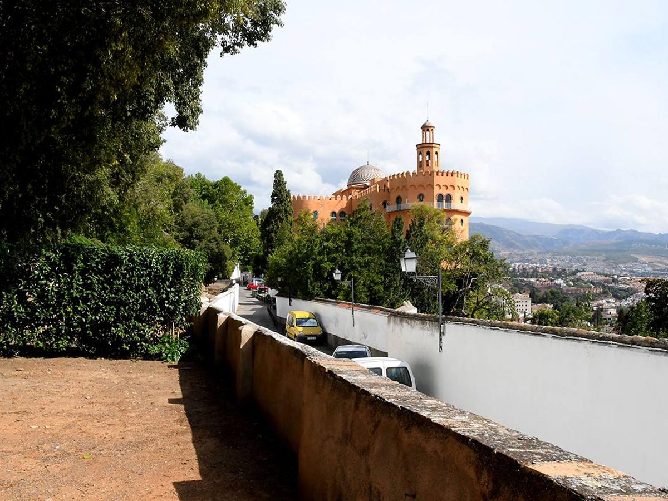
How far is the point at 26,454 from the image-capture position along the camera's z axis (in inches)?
251

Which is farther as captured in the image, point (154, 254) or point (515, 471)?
point (154, 254)

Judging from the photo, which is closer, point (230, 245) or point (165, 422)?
point (165, 422)

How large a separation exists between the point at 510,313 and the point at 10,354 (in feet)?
126

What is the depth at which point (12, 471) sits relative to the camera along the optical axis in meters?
5.85

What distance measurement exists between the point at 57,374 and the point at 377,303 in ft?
84.9

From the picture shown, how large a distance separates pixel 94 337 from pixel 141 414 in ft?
16.9

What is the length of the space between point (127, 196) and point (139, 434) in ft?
60.4

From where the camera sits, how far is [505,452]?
2.49 m

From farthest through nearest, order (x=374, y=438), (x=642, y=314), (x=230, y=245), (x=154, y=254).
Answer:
(x=230, y=245) > (x=642, y=314) > (x=154, y=254) > (x=374, y=438)

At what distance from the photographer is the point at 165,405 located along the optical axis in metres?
9.00

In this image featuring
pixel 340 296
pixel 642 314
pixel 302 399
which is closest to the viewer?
pixel 302 399

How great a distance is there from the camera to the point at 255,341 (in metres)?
8.57

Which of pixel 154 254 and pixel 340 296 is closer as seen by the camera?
pixel 154 254

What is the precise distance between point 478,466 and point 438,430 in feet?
1.34

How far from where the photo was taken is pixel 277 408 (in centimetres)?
701

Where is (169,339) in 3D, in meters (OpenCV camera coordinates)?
(-3.81, 2.06, 13.34)

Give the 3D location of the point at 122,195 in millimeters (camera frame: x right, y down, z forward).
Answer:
(-8723, -2256, 23717)

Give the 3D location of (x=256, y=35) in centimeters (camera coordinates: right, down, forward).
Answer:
(-193, -533, 1433)

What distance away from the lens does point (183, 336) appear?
14.1 metres

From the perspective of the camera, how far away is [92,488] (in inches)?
216

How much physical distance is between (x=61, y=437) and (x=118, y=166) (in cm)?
1338

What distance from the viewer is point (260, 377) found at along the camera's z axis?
8035 millimetres
